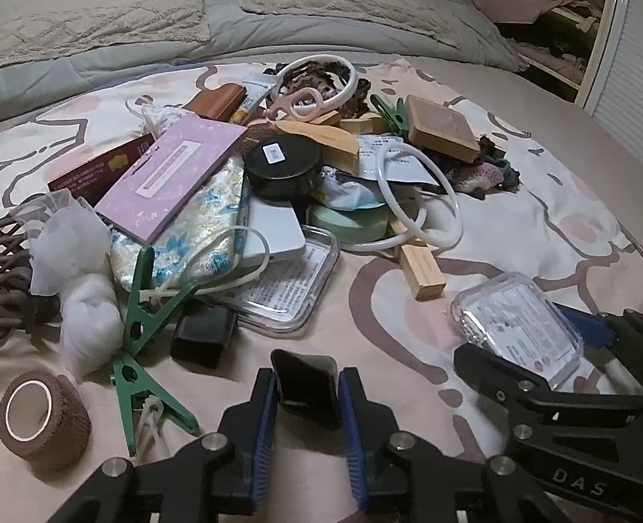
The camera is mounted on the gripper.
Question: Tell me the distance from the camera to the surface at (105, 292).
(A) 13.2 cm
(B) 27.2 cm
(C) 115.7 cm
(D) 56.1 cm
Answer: A

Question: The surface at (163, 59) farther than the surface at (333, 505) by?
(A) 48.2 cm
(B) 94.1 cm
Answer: A

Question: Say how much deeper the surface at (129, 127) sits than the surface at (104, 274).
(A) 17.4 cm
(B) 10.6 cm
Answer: A

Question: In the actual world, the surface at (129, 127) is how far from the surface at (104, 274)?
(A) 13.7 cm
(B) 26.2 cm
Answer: B

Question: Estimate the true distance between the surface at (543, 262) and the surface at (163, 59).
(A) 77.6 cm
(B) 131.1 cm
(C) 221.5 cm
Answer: A

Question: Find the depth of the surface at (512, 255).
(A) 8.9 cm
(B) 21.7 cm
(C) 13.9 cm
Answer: B

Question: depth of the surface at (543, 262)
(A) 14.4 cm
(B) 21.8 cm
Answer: B

